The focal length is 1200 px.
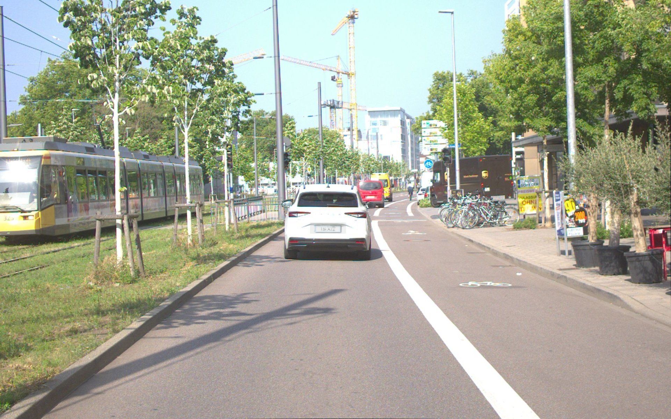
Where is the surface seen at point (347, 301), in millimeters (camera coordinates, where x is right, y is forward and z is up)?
(190, 16149, -1286)

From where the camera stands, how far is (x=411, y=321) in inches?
540

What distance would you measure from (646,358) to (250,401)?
3962 millimetres

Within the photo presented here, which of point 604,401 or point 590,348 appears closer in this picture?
point 604,401

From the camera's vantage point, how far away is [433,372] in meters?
10.1

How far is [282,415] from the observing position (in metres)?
8.12

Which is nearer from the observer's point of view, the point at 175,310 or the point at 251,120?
the point at 175,310

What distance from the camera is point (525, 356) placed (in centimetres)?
1087

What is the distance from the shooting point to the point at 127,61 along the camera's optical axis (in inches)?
750

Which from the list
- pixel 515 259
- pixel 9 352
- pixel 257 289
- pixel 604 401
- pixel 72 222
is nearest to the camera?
pixel 604 401

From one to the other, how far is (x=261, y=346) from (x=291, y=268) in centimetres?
1136

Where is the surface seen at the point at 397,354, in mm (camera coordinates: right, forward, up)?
(594, 11019, -1371)

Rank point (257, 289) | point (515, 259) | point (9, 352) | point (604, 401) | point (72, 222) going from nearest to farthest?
point (604, 401)
point (9, 352)
point (257, 289)
point (515, 259)
point (72, 222)

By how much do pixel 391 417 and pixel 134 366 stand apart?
3.05 metres

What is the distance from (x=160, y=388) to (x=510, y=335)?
462 centimetres

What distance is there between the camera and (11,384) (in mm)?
8566

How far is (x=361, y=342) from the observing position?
11.9m

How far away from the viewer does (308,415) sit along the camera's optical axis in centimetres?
811

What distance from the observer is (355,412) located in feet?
26.8

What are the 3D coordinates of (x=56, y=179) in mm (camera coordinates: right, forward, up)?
(-8935, 38643, 837)

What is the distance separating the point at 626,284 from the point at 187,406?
33.1ft

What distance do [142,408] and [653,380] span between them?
4037mm

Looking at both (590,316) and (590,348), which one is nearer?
(590,348)
